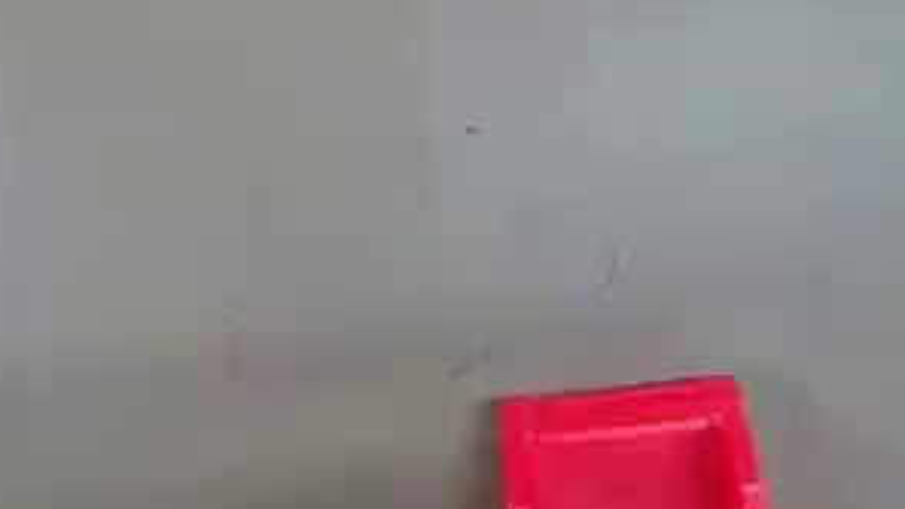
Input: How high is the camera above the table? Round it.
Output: ~0.59 m
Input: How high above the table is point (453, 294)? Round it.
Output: ~0.00 m
